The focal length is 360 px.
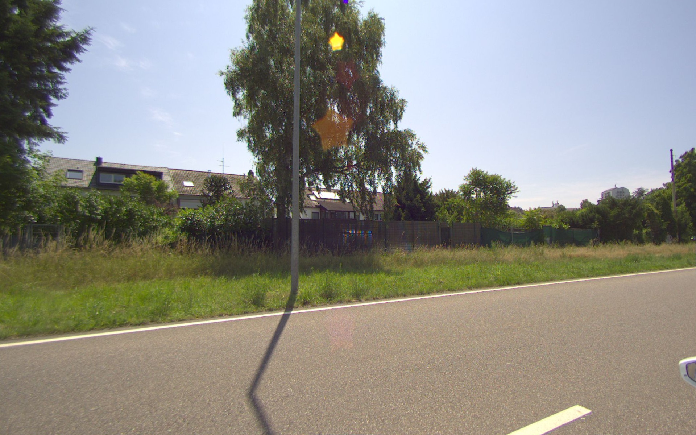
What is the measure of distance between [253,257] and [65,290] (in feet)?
15.8

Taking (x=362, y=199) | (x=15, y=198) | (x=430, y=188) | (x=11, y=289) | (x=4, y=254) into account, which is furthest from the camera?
(x=430, y=188)

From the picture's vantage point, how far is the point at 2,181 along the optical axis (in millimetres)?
13788

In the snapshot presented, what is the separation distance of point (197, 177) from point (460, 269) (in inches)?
1792

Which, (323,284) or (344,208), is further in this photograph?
(344,208)

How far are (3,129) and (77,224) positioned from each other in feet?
14.2

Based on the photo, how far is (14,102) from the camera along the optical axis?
14771 mm

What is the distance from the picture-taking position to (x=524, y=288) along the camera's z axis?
8603mm

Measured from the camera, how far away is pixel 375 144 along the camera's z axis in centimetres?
1761

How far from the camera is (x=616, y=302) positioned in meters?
7.10

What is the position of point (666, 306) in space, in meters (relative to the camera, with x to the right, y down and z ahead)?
(6.03, 1.58, 6.81)

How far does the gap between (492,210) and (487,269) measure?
579 inches

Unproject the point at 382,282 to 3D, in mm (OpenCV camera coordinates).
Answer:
(776, 1447, 8599)

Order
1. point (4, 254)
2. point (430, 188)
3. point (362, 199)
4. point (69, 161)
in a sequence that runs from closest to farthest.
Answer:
1. point (4, 254)
2. point (362, 199)
3. point (430, 188)
4. point (69, 161)

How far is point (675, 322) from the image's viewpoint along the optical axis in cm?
563

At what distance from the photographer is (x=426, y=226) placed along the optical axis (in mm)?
23055

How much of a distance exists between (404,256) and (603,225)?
28.7 meters

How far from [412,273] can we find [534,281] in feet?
10.8

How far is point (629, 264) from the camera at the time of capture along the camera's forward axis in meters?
13.3

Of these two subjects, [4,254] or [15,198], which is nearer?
[4,254]

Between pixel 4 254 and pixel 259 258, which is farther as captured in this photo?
pixel 259 258

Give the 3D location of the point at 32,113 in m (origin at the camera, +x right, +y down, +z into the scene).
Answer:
(-16.85, -5.45, 18.91)

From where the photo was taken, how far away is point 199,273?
9327mm
